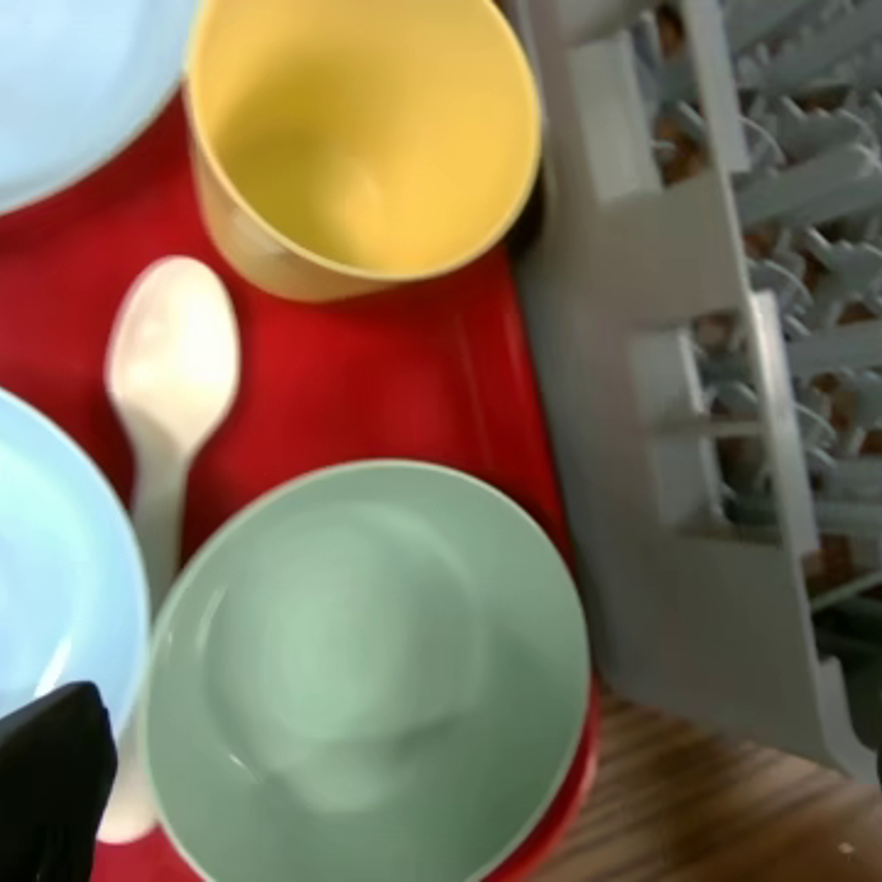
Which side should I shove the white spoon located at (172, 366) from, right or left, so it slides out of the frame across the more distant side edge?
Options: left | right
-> left
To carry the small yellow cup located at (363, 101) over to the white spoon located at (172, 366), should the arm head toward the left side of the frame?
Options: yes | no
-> yes
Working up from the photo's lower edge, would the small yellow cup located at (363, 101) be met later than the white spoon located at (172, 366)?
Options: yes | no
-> yes
